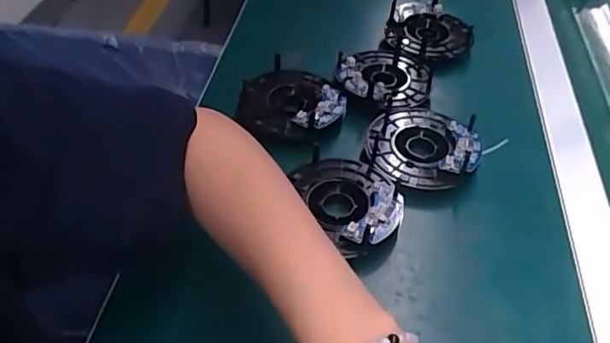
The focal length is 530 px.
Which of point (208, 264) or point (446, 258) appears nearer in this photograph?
point (208, 264)

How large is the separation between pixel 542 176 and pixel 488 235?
9.0cm

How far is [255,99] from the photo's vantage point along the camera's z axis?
0.528 metres

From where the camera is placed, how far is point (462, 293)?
398 millimetres

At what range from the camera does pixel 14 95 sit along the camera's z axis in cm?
24.7

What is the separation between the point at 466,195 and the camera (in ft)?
1.499

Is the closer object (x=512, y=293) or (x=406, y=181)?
(x=512, y=293)

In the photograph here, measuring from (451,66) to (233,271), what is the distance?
36.4cm

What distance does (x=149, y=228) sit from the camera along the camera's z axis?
30.4cm

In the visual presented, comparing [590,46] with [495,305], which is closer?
[495,305]

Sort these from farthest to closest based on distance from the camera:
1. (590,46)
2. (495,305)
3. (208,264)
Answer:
(590,46) → (495,305) → (208,264)

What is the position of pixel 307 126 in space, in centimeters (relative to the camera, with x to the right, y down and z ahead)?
(0.2, -4.2, 49.3)

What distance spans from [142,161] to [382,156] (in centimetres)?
23.9

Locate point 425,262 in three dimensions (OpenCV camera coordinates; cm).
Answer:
(9.5, 7.1, 41.5)

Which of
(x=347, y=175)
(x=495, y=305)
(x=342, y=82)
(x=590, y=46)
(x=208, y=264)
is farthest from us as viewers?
(x=590, y=46)

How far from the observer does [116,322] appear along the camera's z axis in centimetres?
33.2

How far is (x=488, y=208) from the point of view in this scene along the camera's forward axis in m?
0.457

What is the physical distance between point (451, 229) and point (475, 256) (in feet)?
0.110

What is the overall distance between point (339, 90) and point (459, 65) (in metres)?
0.148

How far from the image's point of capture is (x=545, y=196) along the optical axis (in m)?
0.454

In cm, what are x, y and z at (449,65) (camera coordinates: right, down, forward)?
(15.7, -11.6, 57.7)

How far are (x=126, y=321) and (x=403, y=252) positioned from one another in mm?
213

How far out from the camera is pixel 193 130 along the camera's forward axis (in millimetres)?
332
